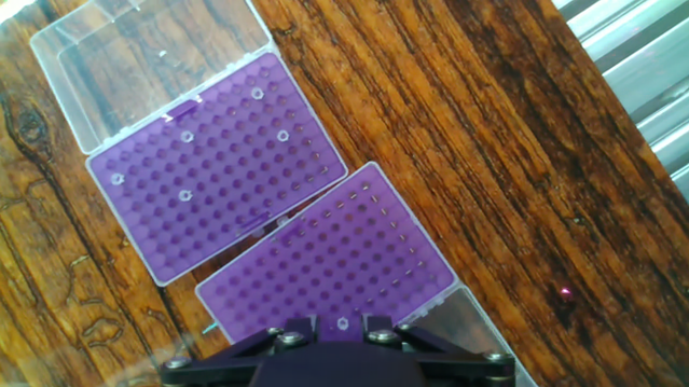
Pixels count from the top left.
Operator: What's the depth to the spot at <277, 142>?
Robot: About 0.266 meters
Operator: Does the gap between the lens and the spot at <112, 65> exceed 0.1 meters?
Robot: Yes
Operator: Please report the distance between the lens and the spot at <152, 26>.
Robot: About 0.311 meters
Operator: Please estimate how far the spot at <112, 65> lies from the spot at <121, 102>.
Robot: About 0.025 meters
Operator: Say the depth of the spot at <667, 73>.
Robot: About 0.308 meters
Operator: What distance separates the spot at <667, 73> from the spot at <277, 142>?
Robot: About 0.250 meters
